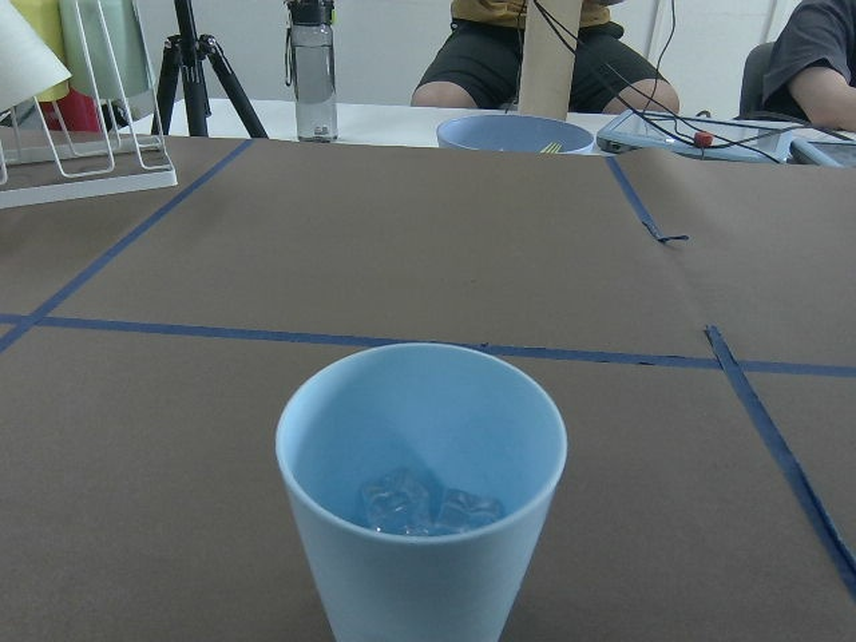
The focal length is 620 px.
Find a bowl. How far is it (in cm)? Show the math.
Location: (498, 133)
Edge pixels: (436, 130), (593, 135)
Apparent size = √((593 - 436)² + (135 - 130)²) = 157 px
Physical size ≈ 19.8 cm
Distance = focal length × physical size / apparent size = 620 × 19.8 / 157 = 78.2 cm
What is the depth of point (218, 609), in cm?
21.4
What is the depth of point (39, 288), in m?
0.40
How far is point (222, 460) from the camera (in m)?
0.28
